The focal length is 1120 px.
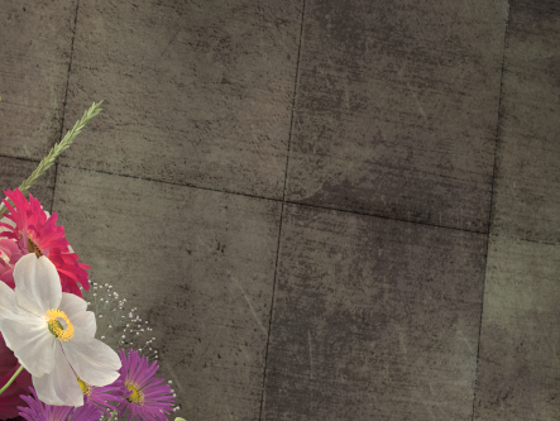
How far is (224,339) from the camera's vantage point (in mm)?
3572

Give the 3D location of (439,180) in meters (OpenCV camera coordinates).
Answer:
(0.53, -0.10, 3.89)

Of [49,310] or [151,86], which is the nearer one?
[49,310]

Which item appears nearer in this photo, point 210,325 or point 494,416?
point 210,325

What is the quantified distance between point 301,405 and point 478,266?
2.58 ft

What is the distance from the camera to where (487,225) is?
392 centimetres

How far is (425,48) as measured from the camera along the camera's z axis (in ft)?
13.0

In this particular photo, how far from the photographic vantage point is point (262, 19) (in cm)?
378

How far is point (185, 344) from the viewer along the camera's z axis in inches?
139

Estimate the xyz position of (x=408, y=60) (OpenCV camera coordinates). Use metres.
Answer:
(0.43, -0.51, 3.92)

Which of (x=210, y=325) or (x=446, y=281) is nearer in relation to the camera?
(x=210, y=325)

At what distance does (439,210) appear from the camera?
153 inches

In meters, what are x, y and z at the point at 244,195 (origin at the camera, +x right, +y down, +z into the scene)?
(-0.12, -0.05, 3.67)

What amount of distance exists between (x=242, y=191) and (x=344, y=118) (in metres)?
0.44

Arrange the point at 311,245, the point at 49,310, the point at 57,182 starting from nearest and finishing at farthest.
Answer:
the point at 49,310, the point at 57,182, the point at 311,245

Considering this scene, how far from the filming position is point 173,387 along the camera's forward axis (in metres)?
3.50

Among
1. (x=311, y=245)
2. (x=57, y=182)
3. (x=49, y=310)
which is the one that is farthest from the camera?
(x=311, y=245)

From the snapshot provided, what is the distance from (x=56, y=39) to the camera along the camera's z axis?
3.55 metres

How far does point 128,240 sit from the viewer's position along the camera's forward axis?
11.6 ft

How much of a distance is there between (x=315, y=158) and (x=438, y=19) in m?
0.67

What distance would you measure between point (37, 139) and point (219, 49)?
68 centimetres

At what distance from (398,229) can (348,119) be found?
1.33 feet

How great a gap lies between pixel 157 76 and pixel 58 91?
1.07 feet
